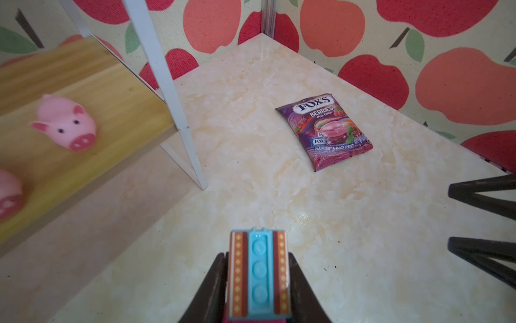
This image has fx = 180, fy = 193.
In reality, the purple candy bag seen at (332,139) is 11.2 cm wide.
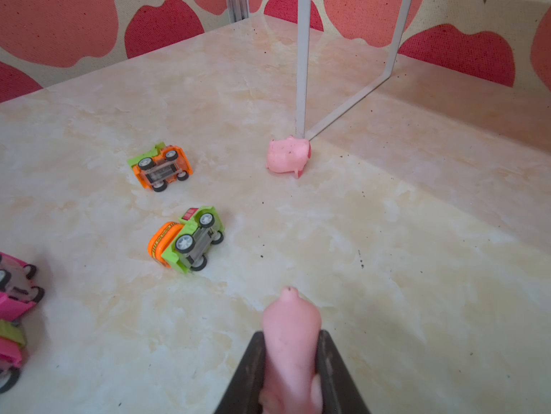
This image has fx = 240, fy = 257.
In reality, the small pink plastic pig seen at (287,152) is 3.9 cm wide.
